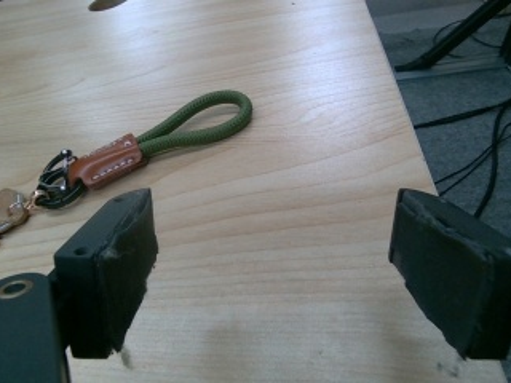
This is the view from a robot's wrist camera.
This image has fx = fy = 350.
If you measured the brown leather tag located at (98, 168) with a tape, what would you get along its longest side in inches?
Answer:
1.5
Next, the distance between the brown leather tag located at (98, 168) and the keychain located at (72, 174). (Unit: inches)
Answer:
0.6
